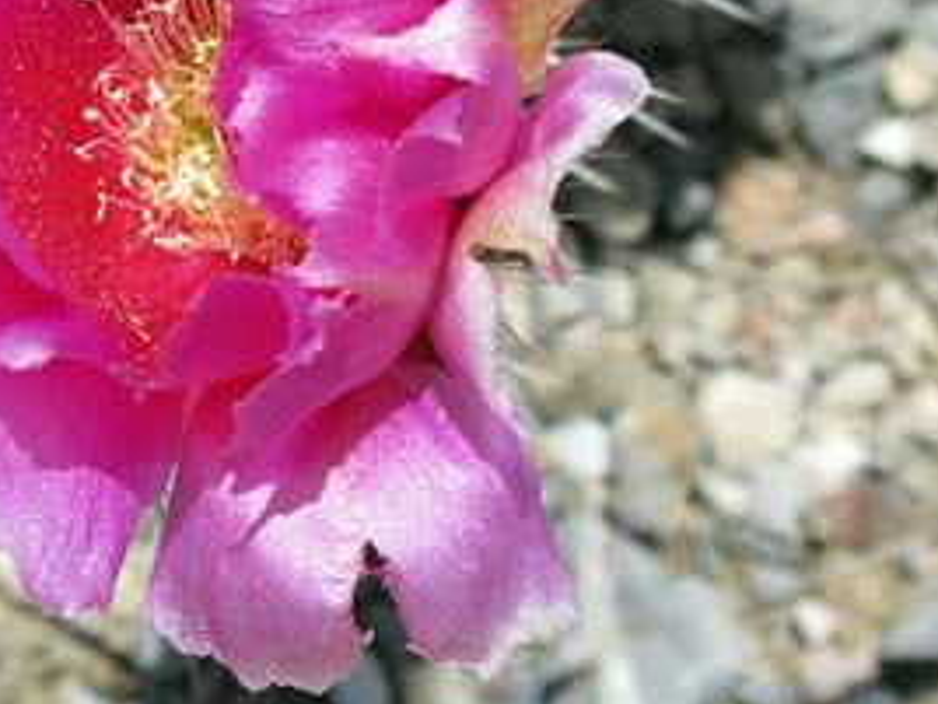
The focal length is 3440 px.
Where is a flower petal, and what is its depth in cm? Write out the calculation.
Location: (355, 523)
Edges: (155, 576), (540, 502)
Size in pixels = sqrt((540 - 155)^2 + (576 - 502)^2) = 392 px
True size ≈ 2.4 cm
Depth = focal length * true size / size in pixels = 3440 * 2.4 / 392 = 21.1 cm
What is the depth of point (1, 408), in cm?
21.7
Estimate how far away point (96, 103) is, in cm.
25.1
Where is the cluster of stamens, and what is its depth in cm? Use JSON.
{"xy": [176, 124], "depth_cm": 25.4}
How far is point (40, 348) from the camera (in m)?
0.21
